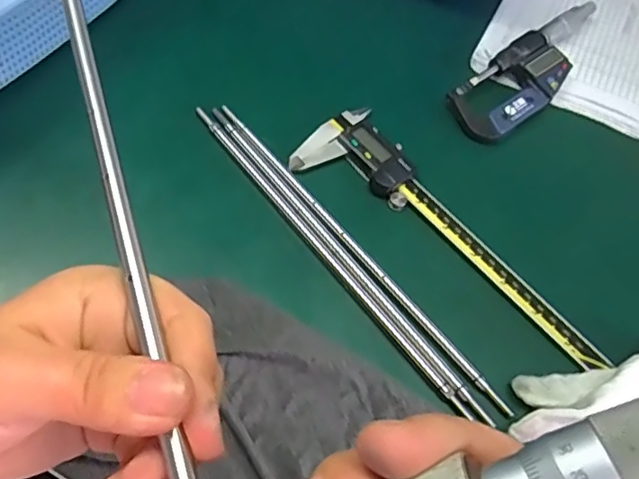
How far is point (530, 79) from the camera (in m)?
0.459
